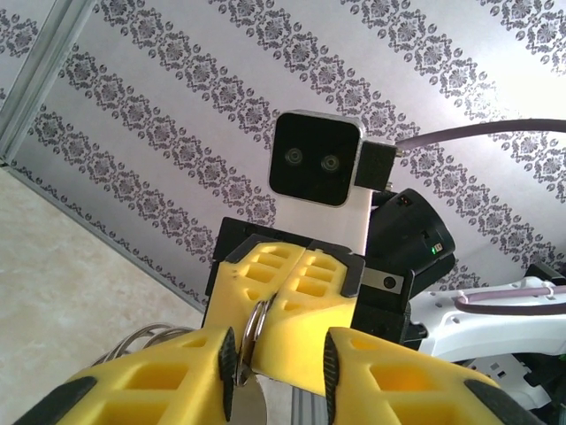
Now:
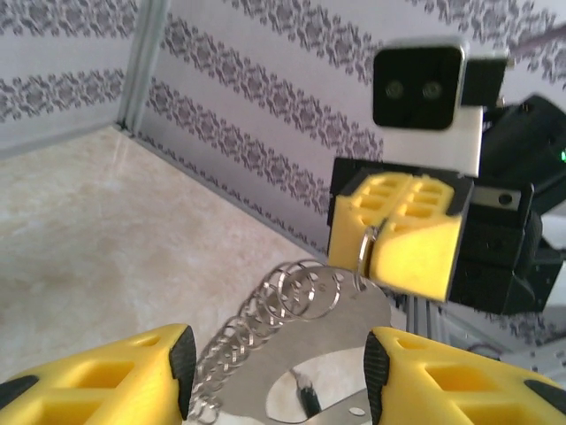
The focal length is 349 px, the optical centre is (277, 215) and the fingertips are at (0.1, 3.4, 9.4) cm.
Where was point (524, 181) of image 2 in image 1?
[406, 267]
